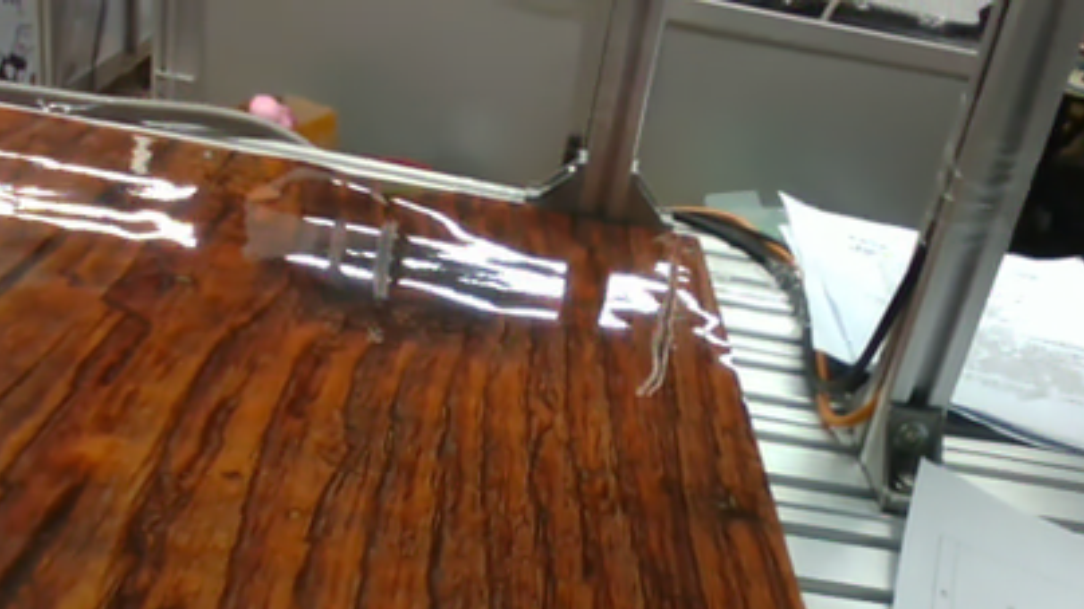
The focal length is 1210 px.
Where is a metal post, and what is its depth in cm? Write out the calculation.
Pixel: (986, 143)
Endpoints: (923, 229), (1001, 257)
Span in pixels = √((1001 − 923)² + (257 − 229)²) = 83 px
Physical span ≈ 3.5 cm
Distance from the camera = focal length × physical span / span in pixels = 1210 × 3.5 / 83 = 51.0 cm
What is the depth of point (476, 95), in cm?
209.1
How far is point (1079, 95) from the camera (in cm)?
226.6
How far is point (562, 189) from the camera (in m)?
0.78
